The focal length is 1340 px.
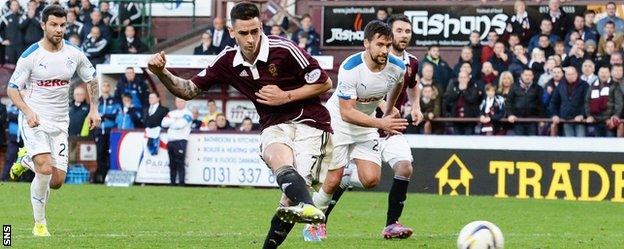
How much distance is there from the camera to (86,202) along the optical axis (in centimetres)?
2111

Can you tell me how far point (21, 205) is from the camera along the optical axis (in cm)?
2016

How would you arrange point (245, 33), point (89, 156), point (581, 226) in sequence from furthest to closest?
point (89, 156), point (581, 226), point (245, 33)

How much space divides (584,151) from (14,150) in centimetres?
1226

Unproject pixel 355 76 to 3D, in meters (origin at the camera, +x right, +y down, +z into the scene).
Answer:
(0.45, -0.50, 13.97)

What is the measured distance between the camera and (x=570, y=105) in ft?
79.6

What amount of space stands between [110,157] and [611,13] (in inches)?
417

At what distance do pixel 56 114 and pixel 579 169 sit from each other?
438 inches

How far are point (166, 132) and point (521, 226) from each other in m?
11.9

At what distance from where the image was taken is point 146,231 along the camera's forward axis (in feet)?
50.2

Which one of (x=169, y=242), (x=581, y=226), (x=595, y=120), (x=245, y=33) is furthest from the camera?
(x=595, y=120)

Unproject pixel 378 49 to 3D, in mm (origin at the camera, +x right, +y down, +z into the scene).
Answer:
(656, -739, 13250)

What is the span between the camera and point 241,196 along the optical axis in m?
23.3

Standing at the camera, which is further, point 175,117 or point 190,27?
point 190,27

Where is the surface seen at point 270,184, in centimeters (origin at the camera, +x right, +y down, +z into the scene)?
(-81, 117, 2628)

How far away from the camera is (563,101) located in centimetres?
2431

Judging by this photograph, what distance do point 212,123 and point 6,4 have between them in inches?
292

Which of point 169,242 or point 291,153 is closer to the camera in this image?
point 291,153

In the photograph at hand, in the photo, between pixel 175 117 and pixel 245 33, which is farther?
pixel 175 117

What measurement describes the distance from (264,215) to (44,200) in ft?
14.9

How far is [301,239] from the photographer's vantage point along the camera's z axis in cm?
1448

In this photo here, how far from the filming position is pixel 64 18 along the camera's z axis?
1456cm

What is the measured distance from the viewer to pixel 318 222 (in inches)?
411
